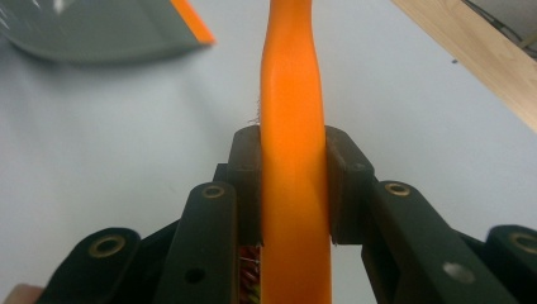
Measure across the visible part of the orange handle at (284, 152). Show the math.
Real size ≈ 1.9 cm
Opposite edges: (262, 152), (324, 152)
Size in pixels = 324 - 262 = 62 px
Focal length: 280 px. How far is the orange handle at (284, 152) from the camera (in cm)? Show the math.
Depth = focal length × real size / size in pixels = 280 × 1.9 / 62 = 8.6 cm
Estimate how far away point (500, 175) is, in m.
0.23
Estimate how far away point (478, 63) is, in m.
0.29
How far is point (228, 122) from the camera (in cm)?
23.0
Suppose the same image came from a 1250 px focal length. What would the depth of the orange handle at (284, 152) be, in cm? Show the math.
Depth = focal length × real size / size in pixels = 1250 × 1.9 / 62 = 38.3 cm
